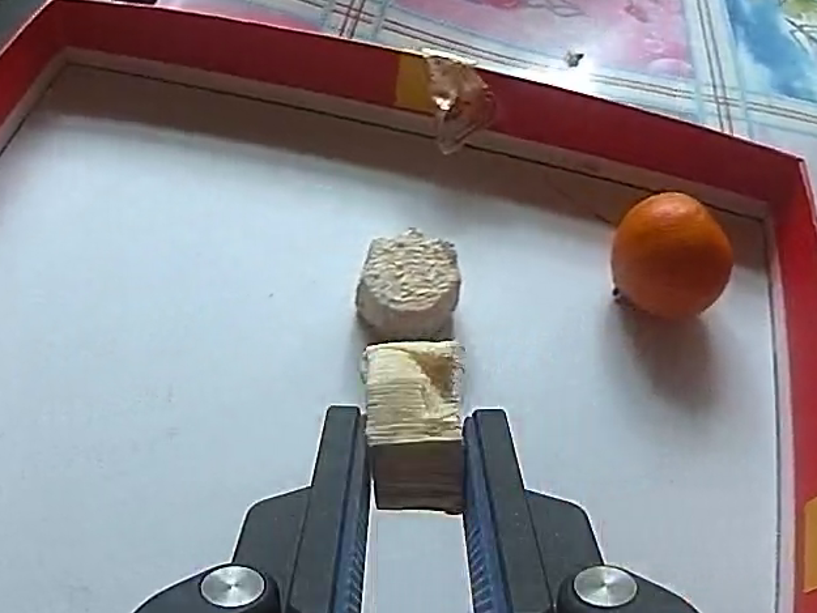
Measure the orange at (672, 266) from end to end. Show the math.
True span ≈ 3.4 cm
Edges: (672, 192), (672, 318)
Span in pixels = 318 − 192 = 126 px
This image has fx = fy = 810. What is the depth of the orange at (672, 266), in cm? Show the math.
Depth = focal length × true span ÷ span in pixels = 810 × 3.4 ÷ 126 = 21.9 cm
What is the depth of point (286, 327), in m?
0.211
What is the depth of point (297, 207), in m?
0.238
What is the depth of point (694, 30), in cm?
33.3
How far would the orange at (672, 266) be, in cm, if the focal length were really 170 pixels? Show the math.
Depth = focal length × true span ÷ span in pixels = 170 × 3.4 ÷ 126 = 4.6 cm
